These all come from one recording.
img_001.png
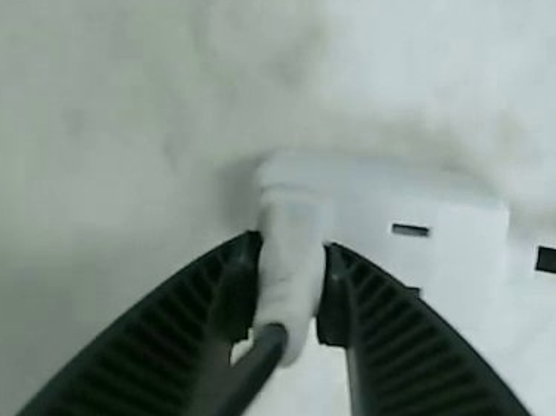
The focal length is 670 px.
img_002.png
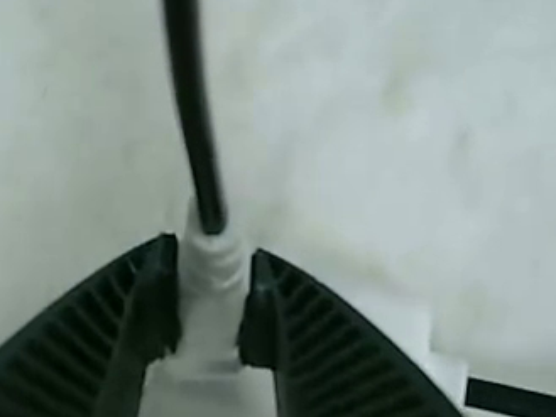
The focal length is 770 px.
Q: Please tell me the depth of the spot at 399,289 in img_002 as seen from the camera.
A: ~16.2 centimetres
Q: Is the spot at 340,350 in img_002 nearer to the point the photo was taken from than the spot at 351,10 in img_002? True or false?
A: true
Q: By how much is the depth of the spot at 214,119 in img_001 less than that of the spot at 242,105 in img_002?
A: 5.7 centimetres
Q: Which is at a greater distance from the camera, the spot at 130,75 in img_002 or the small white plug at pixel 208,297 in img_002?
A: the spot at 130,75 in img_002
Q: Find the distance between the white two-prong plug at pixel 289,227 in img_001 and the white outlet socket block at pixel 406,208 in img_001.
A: ~2.2 centimetres
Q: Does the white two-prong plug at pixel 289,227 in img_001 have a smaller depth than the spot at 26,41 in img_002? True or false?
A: true
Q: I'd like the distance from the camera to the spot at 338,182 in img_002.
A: ~17.0 centimetres
